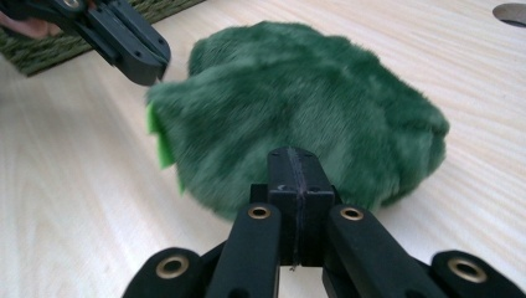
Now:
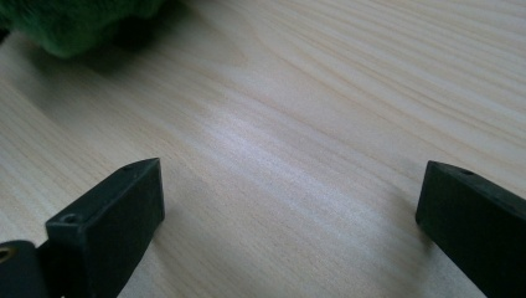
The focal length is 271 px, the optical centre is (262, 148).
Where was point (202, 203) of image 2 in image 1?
out of view
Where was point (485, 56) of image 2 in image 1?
out of view
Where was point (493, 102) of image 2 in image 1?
out of view
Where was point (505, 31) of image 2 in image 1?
out of view
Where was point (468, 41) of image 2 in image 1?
out of view
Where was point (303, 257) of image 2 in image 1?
out of view
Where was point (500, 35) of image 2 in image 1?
out of view
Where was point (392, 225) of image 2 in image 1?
out of view
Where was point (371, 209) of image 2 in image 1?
out of view
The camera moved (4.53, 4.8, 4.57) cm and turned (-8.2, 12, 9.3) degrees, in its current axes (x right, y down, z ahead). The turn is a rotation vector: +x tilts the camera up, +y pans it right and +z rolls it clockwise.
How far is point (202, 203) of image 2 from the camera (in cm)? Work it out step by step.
In image 1: out of view, so can't triangulate
Estimated depth ≈ 10.0 cm
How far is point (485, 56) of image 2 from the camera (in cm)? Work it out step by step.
In image 1: out of view, so can't triangulate
Estimated depth ≈ 13.4 cm
